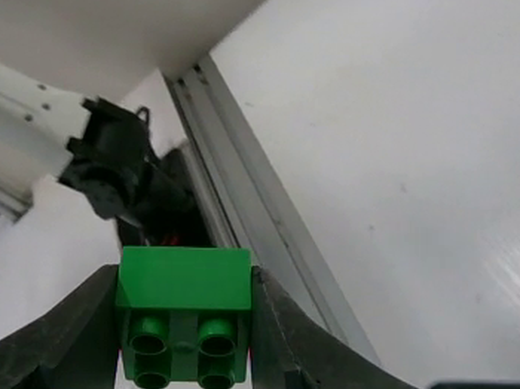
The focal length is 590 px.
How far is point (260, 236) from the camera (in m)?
0.533
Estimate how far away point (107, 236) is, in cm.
69.0
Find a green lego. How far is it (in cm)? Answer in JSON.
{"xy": [183, 299], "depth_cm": 13.1}
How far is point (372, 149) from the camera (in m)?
0.494
